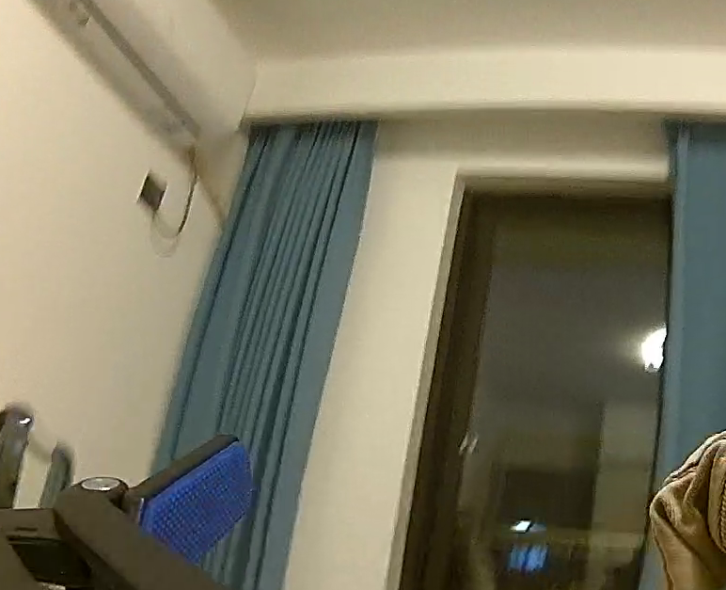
Please estimate how far the surface at <7, 270> lies from the surface at <286, 175>. Use meters. Number only. 0.99
The surface at <7, 270> and the surface at <404, 357>: which one is nearer to the camera? surface at <7, 270>
Give the depth of the surface at <465, 147> relative to the camera. Use meters. Number only. 2.12
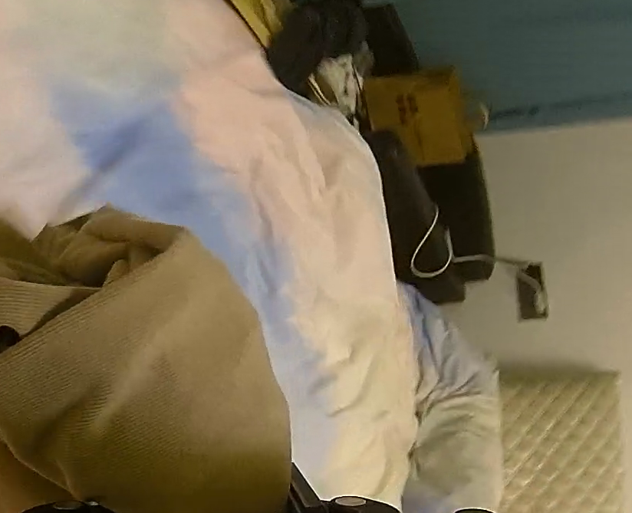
Please estimate how far the surface at <599, 446> lies from the surface at <620, 186>. Use meters. Number only. 0.87
The surface at <291, 67> and the surface at <453, 38>: which one is nearer to the camera? surface at <291, 67>
Give the depth of the surface at <620, 186> relative to the camera. Use meters. Number only. 1.67
